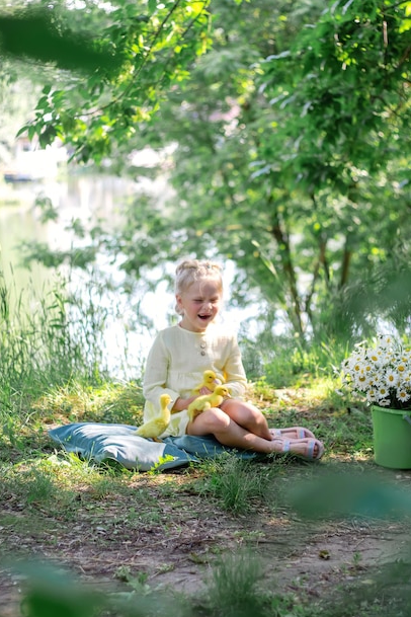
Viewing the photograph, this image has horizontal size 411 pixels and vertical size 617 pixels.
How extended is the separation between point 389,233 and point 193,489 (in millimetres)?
4816

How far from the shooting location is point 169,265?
9413 mm

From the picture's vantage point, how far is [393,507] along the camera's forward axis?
1.77 ft

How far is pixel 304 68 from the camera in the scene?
459cm

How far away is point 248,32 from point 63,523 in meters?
6.70

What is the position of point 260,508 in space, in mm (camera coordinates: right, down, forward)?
(197, 712, 2794)

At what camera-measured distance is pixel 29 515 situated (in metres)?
2.71

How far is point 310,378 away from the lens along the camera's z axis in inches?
181

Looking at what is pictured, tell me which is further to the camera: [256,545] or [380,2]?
[380,2]

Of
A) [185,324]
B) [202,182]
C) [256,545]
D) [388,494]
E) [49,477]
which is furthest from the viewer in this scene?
[202,182]

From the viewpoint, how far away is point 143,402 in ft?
13.9

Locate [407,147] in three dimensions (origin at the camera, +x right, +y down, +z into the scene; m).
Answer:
(1.49, -1.19, 5.76)

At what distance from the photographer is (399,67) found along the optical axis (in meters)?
4.63

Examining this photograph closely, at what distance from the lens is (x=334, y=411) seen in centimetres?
412

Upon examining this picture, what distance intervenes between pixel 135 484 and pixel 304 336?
2.50m

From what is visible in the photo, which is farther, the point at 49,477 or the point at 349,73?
the point at 349,73

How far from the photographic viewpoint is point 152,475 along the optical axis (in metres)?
3.23

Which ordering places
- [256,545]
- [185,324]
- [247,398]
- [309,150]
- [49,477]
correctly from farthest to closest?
[309,150] > [247,398] > [185,324] > [49,477] > [256,545]

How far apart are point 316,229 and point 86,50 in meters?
8.39

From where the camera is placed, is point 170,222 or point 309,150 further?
point 170,222

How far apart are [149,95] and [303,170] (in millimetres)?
1358

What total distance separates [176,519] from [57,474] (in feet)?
2.12

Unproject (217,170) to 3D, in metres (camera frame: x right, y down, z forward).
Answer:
(0.13, -1.57, 8.91)
